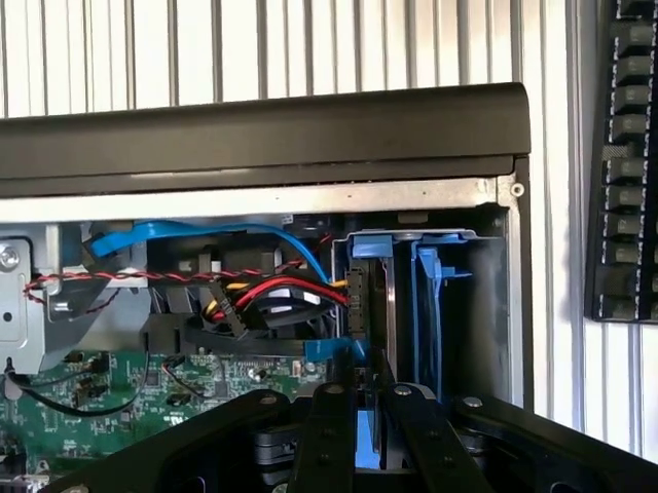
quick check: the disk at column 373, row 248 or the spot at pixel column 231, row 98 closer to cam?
disk at column 373, row 248

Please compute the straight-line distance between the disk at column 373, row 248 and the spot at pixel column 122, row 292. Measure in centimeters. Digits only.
26.6

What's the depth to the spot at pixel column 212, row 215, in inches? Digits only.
6.4

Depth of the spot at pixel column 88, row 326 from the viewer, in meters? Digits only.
0.285

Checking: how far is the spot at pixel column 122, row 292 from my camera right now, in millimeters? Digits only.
342

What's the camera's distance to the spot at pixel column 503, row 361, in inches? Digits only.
6.9

